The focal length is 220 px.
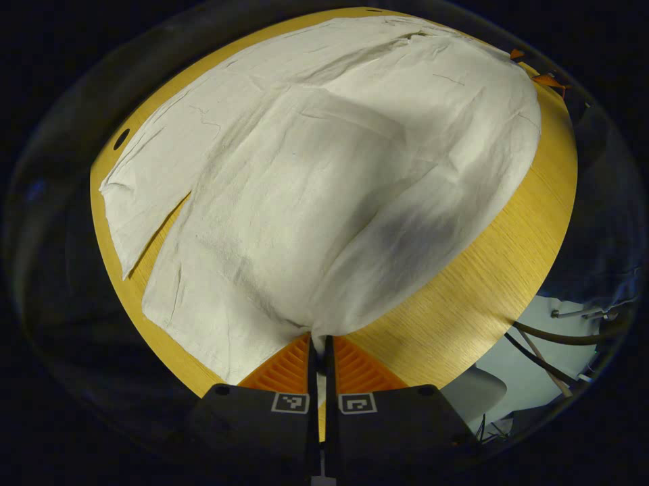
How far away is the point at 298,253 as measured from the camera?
137 mm

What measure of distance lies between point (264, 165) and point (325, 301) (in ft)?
0.38

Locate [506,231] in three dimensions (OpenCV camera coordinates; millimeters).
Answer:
(125, -10, 110)

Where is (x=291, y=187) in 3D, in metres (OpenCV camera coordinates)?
(-0.023, -0.042, 0.141)

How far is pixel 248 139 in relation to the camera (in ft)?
0.50

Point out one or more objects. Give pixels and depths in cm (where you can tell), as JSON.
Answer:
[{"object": "pale chair seat", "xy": [476, 391]}, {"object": "yellow wooden table", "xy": [473, 277], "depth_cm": 11.5}]

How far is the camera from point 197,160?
6.25 inches

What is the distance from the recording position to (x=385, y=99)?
0.13 meters

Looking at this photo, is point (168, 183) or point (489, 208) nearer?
point (489, 208)

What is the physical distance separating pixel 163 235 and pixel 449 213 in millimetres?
235

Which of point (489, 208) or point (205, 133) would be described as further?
point (205, 133)

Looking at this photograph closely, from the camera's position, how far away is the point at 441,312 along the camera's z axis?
0.12 m

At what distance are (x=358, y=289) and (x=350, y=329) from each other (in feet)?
0.10

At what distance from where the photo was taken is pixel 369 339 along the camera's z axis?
126mm

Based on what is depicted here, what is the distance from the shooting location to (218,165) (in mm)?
154

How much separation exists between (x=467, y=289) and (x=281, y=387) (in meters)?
0.12

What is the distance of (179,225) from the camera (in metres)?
0.16

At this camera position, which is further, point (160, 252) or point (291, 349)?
point (160, 252)
